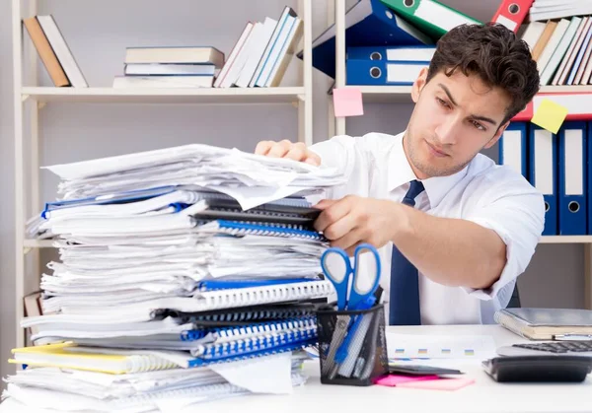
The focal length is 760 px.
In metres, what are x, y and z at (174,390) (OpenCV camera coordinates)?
(-0.12, 0.18, 0.74)

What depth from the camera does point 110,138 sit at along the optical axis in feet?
9.04

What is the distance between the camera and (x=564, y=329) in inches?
47.8

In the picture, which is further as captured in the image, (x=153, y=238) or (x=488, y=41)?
(x=488, y=41)

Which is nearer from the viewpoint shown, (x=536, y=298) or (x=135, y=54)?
(x=135, y=54)

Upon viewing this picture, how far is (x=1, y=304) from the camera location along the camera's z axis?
2711 mm

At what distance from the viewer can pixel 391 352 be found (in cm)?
104

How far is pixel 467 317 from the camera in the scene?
1666mm

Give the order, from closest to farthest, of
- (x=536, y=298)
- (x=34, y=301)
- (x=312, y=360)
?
(x=312, y=360) < (x=34, y=301) < (x=536, y=298)

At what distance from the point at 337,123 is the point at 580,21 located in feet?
2.81

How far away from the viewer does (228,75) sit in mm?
2424

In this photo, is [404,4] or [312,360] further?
[404,4]

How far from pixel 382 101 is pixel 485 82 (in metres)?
1.10

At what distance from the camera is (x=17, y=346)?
249cm

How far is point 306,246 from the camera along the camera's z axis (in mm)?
854

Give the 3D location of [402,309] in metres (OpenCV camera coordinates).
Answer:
(0.23, 0.22, 1.62)

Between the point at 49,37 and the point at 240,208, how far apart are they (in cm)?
187

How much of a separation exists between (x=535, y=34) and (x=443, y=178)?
0.96 m

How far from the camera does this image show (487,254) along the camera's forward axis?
4.25ft

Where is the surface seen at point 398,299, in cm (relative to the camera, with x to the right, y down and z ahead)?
(22, 20, 164)

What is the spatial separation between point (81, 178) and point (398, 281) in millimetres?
968

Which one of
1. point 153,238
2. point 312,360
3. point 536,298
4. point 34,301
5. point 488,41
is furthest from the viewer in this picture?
point 536,298

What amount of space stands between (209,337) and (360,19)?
71.9 inches
